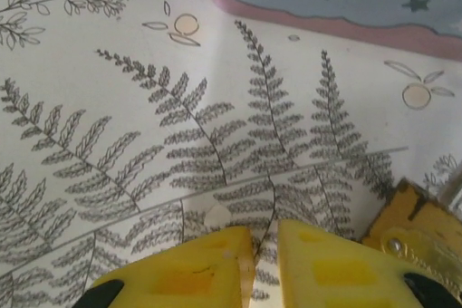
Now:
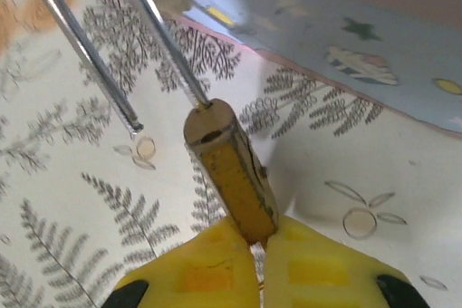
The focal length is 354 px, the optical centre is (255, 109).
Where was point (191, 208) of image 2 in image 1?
[247, 86]
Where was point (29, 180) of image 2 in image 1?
[12, 57]
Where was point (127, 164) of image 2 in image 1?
[161, 40]
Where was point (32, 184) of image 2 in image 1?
[17, 61]
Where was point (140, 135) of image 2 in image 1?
[178, 11]
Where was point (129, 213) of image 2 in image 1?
[169, 92]
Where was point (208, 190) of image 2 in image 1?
[266, 68]
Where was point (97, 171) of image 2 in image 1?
[119, 48]
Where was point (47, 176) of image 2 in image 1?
[42, 52]
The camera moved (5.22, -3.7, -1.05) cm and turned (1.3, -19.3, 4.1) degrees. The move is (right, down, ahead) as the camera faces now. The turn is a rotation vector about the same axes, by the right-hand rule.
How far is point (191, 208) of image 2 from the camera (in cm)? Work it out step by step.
Same point in image 1: (247, 86)
Lens distortion: small
Corrected for the turn = (247, 86) rotated by (-1.3, 19.3, -4.1) degrees = (368, 89)
Shift in x = 368 - 191 = 177 px
Pixels from centre = 368 - 255 = 113 px
Depth = (focal length × move right - pixels from centre × move ahead) / shift = (354 × 5.22 - 113 × (-1.05)) / 177 = (1847.88 - (-118.65)) / 177 = 1966.53 / 177 = 11.1 cm
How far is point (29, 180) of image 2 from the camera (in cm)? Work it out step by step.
Same point in image 1: (12, 57)
Lens distortion: small
Corrected for the turn = (12, 57) rotated by (-1.3, 19.3, -4.1) degrees = (157, 83)
Shift in x = 157 - 29 = 128 px
Pixels from centre = 157 - 255 = -98 px
Depth = (focal length × move right - pixels from centre × move ahead) / shift = (354 × 5.22 - (-98) × (-1.05)) / 128 = (1847.88 - 102.9) / 128 = 1744.98 / 128 = 13.6 cm
